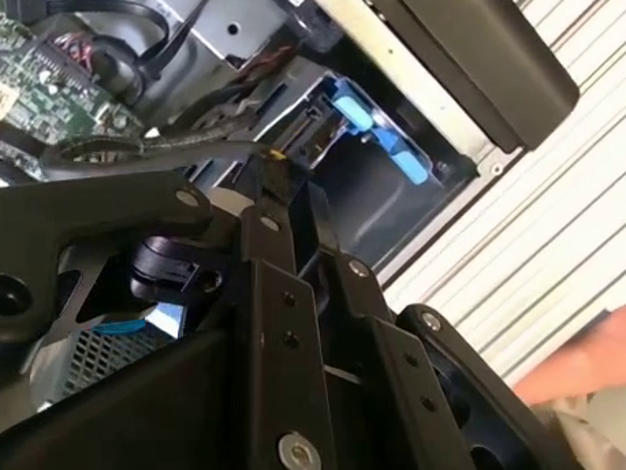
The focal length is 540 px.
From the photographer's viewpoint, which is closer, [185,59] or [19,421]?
[19,421]

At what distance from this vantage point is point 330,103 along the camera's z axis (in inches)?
7.89

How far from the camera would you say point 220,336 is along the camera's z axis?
0.285 ft

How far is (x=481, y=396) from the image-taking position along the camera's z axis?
0.344ft

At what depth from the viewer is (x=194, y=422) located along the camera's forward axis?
0.070 metres

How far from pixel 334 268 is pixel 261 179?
0.031 m

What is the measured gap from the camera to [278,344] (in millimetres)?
81

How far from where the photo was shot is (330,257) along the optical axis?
12.7cm

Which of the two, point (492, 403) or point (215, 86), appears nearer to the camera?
point (492, 403)

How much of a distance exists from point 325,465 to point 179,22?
0.671 feet

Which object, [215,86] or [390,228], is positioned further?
[215,86]

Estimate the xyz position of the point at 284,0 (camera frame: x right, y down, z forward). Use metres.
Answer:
(-0.010, -0.086, 0.195)

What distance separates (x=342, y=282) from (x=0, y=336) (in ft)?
0.235

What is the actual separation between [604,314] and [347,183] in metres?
0.476

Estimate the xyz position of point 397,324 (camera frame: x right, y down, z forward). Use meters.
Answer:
(0.018, 0.019, 0.119)

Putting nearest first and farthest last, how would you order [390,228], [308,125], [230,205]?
[230,205]
[308,125]
[390,228]

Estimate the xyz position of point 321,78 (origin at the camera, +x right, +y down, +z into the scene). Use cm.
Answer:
(0.3, -5.5, 19.1)

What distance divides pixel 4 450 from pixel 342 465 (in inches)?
1.69

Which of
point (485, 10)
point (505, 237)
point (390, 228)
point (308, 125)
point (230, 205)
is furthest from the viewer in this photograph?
point (505, 237)

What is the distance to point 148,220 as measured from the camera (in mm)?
95

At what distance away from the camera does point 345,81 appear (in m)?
0.196

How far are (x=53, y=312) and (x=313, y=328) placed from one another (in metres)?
0.040

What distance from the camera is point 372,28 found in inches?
6.83
